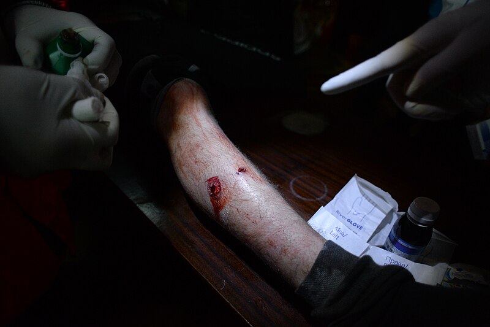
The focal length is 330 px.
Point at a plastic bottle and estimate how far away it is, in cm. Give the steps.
Position in the image: (413, 229)
Edges: (398, 254), (431, 199)
Apparent span = sqrt((431 - 398)^2 + (254 - 199)^2) = 64 px
True span ≈ 8.0 cm
Depth = focal length * true span / apparent span = 330 * 8.0 / 64 = 41.2 cm
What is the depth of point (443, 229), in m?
0.487
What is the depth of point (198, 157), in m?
0.474
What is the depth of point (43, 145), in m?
0.325
